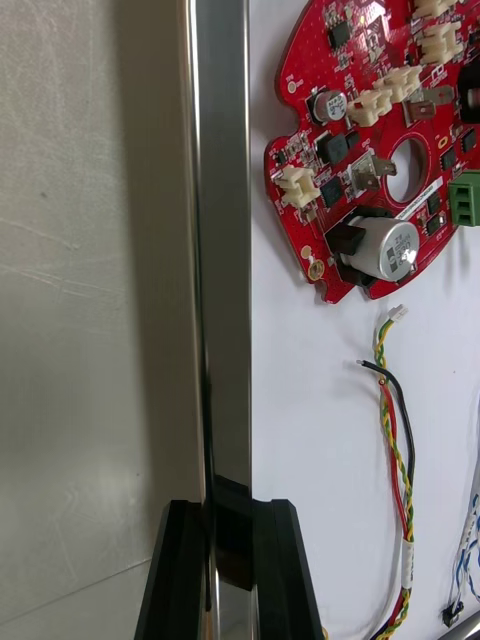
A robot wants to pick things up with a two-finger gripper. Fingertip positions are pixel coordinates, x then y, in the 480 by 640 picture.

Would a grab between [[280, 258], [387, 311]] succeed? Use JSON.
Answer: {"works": false, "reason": "slips"}

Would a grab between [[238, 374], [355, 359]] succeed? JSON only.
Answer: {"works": false, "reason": "misses"}

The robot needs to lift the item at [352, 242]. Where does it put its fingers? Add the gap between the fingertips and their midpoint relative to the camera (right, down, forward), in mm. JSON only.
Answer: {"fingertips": [[347, 125], [371, 349]], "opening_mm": 69, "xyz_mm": [37, -19, 113]}

